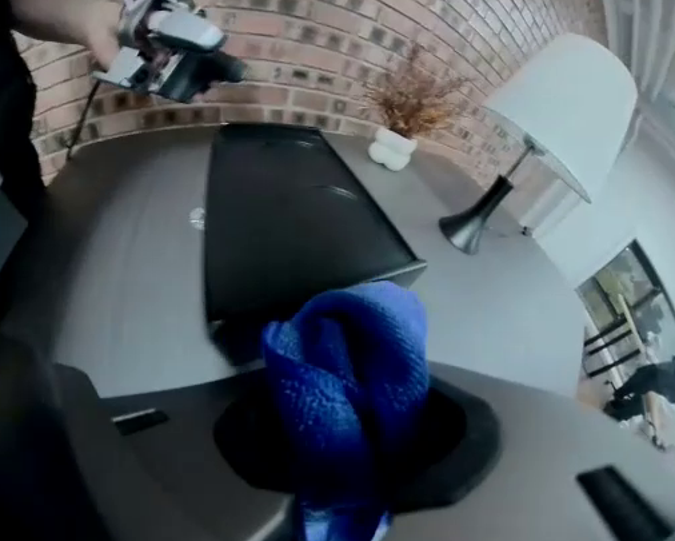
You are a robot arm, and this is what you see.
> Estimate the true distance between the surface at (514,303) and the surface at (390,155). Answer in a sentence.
Going straight from the surface at (514,303) to the surface at (390,155) covers 39.4 cm.
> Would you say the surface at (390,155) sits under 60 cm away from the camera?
Yep
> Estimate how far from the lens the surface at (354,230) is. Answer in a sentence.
The z-distance from the camera to the surface at (354,230) is 15.8 cm.
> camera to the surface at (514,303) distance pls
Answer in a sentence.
The distance between the camera and the surface at (514,303) comes out to 26.9 cm.
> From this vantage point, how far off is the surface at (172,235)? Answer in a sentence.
From the look of it, the surface at (172,235) is 18.6 cm from the camera.
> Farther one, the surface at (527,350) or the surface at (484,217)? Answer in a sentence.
Of the surface at (527,350) and the surface at (484,217), the one farther from the camera is the surface at (484,217).
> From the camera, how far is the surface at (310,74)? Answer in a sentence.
The range from the camera to the surface at (310,74) is 41.2 cm.
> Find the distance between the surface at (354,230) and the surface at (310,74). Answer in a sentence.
Measured in 3D, the distance from the surface at (354,230) to the surface at (310,74) is 57.5 cm.
